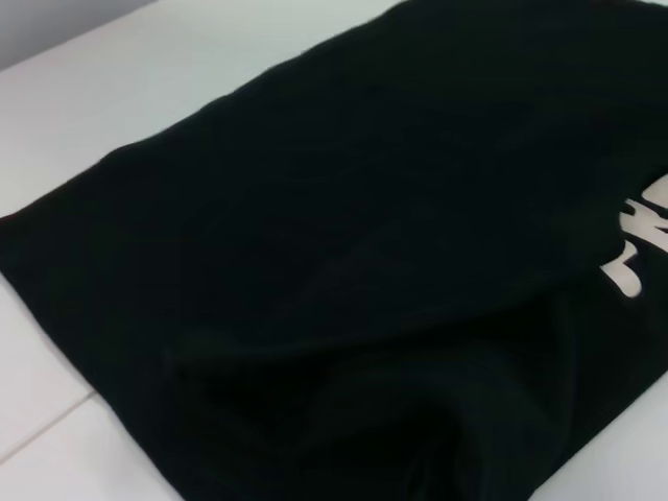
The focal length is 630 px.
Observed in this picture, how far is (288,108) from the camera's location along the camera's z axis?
50.6 centimetres

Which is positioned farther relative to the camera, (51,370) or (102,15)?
(102,15)

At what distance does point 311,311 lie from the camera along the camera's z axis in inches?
12.49

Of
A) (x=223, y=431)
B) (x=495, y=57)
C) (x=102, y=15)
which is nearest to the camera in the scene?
(x=223, y=431)

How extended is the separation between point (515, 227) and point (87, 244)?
264mm

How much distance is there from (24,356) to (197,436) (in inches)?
5.04

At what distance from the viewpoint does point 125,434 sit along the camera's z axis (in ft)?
0.94

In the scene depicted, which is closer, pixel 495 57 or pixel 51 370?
pixel 51 370

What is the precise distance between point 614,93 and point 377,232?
0.647 feet

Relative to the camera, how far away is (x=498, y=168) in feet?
1.28

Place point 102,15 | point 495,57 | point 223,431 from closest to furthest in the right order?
point 223,431 < point 495,57 < point 102,15

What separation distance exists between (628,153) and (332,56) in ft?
0.92

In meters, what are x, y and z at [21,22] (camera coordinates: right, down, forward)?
(-0.358, -0.272, 0.752)

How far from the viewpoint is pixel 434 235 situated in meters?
0.35

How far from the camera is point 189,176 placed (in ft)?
1.49

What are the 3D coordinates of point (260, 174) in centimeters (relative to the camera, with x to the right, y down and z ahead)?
(-4.6, -5.4, 43.6)

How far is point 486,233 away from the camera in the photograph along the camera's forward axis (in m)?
0.34

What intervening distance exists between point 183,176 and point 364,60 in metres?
0.20

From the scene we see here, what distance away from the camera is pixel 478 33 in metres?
0.53

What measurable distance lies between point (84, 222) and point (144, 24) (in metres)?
0.43

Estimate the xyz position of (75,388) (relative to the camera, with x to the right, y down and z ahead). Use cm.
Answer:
(-12.4, 6.7, 31.6)

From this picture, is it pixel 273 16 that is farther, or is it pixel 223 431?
pixel 273 16

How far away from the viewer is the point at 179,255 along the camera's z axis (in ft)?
1.26
